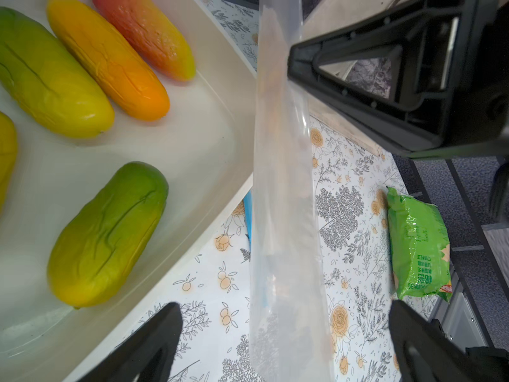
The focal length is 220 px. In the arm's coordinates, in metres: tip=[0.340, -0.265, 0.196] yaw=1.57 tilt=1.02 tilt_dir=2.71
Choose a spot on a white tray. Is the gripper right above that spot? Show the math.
White tray: pixel (34, 337)
Spot straight below the gripper: (190, 299)
Offset right in the image: about -0.110 m
Offset up in the image: about -0.021 m
Image right, in the arm's axes = (cos(yaw), sin(yaw)) = (cos(1.57), sin(1.57)) = (0.001, 1.000)
Image up, in the arm's axes = (-sin(yaw), cos(yaw)) = (-1.000, 0.001)
Move = offset right * image right + offset up * image up = -0.110 * (0.001, 1.000) + (-0.021) * (-1.000, 0.001) = (0.021, -0.110) m
New position = tip + move = (0.340, -0.265) + (0.021, -0.110) = (0.361, -0.375) m
Length of the move = sqrt(0.021^2 + (-0.110)^2) = 0.112 m
Lined up (within 0.02 m)? 0.112 >= 0.02, so no
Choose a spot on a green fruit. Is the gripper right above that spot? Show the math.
Green fruit: pixel (99, 245)
Spot straight below the gripper: (190, 299)
Offset right in the image: about -0.082 m
Offset up in the image: about 0.037 m
Image right, in the arm's axes = (cos(yaw), sin(yaw)) = (cos(1.57), sin(1.57)) = (0.001, 1.000)
Image up, in the arm's axes = (-sin(yaw), cos(yaw)) = (-1.000, 0.001)
Move = offset right * image right + offset up * image up = -0.082 * (0.001, 1.000) + 0.037 * (-1.000, 0.001) = (-0.037, -0.082) m
New position = tip + move = (0.340, -0.265) + (-0.037, -0.082) = (0.303, -0.347) m
Length of the move = sqrt((-0.037)^2 + (-0.082)^2) = 0.090 m
Lined up (within 0.02 m)? 0.090 >= 0.02, so no
